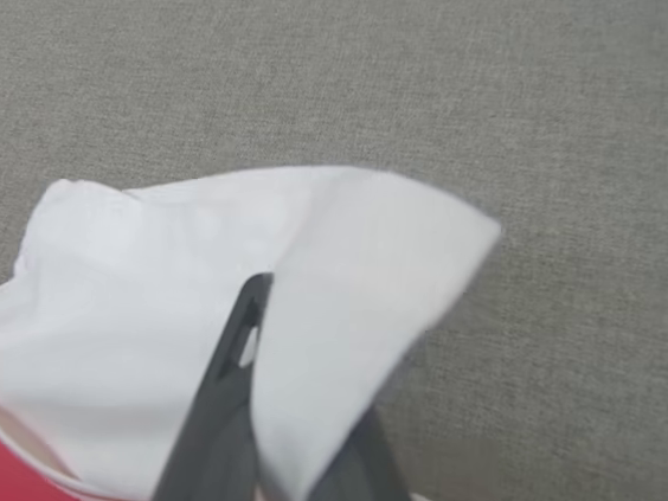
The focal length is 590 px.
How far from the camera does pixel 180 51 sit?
23.9 cm

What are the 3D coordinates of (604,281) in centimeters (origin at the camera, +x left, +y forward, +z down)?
(-7.3, 16.8, 0.8)

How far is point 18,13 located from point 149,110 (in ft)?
0.414

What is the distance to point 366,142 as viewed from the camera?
0.199 m

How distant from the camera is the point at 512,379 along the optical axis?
0.167m

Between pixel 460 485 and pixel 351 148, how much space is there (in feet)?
0.346

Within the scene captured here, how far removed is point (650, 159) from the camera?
0.174 meters

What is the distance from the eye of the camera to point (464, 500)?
163mm

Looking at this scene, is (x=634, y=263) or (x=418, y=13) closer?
(x=634, y=263)

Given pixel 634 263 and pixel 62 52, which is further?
pixel 62 52

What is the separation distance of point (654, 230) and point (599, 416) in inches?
2.05

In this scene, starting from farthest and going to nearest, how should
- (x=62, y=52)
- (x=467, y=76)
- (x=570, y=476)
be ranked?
(x=62, y=52) → (x=467, y=76) → (x=570, y=476)

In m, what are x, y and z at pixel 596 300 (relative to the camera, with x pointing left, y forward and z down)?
(-0.070, 0.167, 0.013)

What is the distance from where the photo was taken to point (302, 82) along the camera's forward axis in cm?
21.6

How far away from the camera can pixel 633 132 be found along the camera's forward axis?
0.178 m

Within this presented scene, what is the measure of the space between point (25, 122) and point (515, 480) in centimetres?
24.0

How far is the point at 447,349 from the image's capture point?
0.173 meters

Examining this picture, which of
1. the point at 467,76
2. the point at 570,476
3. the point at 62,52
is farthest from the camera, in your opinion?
the point at 62,52

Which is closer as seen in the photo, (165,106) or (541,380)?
(541,380)

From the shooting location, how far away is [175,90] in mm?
232

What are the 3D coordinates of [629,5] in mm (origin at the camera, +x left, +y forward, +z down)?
(-96, 191, -80)

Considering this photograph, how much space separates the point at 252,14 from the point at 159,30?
4.6 centimetres
